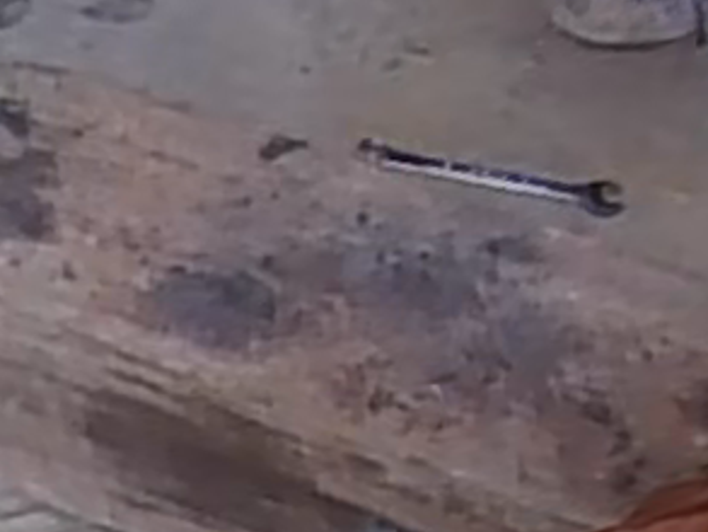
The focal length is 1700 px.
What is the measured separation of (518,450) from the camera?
2.262ft

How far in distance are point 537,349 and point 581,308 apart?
1.39 inches

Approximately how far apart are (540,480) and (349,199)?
0.183m

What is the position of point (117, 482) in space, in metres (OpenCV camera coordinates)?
(-0.110, 0.101, 0.794)

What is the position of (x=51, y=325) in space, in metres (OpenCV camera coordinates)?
(-0.130, 0.026, 0.740)

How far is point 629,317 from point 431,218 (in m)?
0.105

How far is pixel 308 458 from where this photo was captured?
719mm

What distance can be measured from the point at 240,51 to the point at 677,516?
804mm

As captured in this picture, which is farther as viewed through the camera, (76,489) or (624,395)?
(76,489)

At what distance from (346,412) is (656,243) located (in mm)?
381

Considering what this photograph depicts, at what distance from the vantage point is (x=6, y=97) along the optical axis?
2.734ft

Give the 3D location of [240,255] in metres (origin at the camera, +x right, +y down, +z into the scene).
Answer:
(-0.050, -0.005, 0.761)

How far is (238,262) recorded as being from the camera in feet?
2.488

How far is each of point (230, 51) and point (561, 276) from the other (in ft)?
1.408

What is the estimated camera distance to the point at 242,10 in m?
1.163

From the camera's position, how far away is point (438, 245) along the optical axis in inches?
30.50

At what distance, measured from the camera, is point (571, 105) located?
1.102 meters

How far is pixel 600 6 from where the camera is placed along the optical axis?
45.29 inches

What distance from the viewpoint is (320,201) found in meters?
0.791
